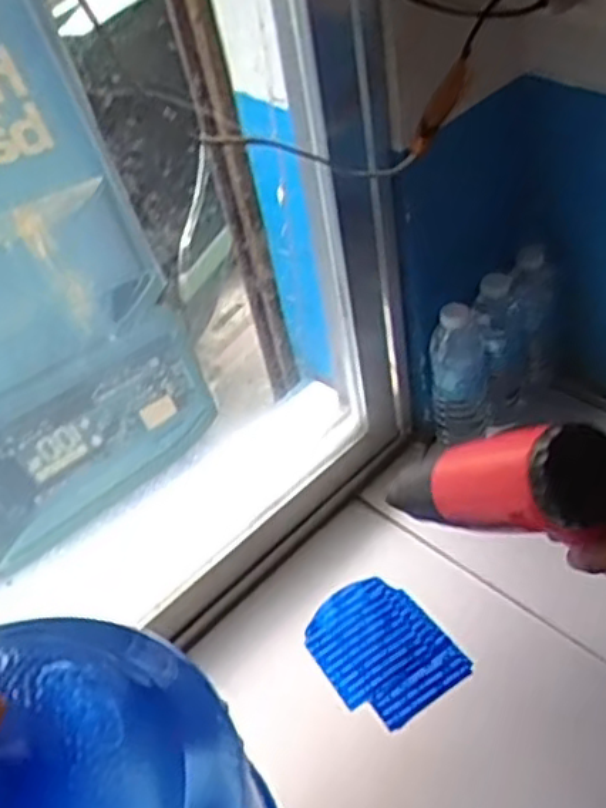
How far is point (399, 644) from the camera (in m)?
0.851
